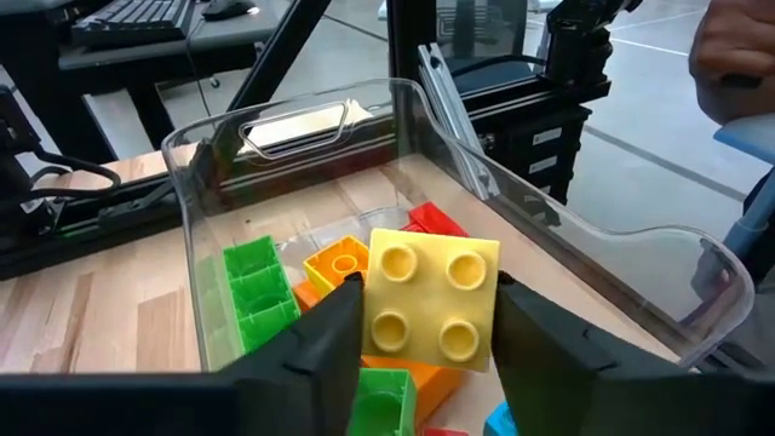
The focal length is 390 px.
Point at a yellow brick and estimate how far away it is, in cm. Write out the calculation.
Location: (432, 300)
Endpoints: (422, 361), (436, 233)
Apparent size = sqrt((436 - 422)^2 + (361 - 233)^2) = 129 px
True size ≈ 3.2 cm
Depth = focal length * true size / apparent size = 390 * 3.2 / 129 = 9.7 cm
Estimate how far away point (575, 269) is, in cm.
26.5
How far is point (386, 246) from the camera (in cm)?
10.0
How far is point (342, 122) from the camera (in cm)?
35.3
